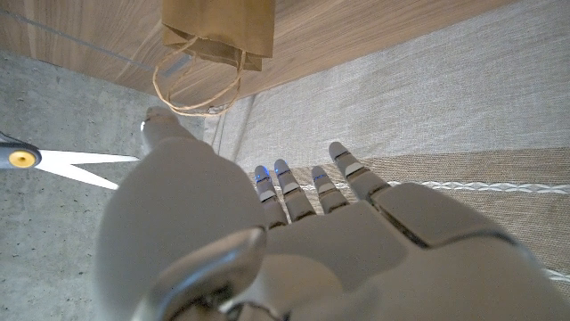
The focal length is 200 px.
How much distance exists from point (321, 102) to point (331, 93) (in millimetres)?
36

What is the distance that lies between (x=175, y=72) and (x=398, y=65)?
0.601 m

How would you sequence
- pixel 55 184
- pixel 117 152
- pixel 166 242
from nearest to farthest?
pixel 166 242, pixel 55 184, pixel 117 152

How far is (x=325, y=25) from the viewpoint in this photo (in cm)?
38.6

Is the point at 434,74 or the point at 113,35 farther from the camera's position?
the point at 113,35

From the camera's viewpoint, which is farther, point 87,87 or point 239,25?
point 87,87

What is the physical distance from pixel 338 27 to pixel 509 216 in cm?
40.4

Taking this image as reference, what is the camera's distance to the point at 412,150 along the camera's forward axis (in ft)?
1.269

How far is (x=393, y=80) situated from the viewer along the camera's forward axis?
0.424 meters

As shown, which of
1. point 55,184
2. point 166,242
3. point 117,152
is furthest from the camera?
point 117,152

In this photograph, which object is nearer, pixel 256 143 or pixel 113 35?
pixel 113 35

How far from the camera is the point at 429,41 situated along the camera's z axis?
0.387m

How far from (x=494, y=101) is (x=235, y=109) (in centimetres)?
72.2

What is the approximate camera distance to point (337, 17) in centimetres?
36.5

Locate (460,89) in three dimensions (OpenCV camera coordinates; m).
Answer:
(0.316, -0.123, 0.350)

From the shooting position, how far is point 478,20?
344mm

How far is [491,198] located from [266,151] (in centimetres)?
52.1

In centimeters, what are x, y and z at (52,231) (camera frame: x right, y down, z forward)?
(-68.9, 18.2, 59.8)

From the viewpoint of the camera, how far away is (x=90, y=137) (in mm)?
665

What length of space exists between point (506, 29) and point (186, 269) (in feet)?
1.722

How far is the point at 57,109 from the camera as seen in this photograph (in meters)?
0.609

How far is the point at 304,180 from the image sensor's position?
55.3 centimetres

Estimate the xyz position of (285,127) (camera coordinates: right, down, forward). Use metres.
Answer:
(0.014, -0.110, 0.616)
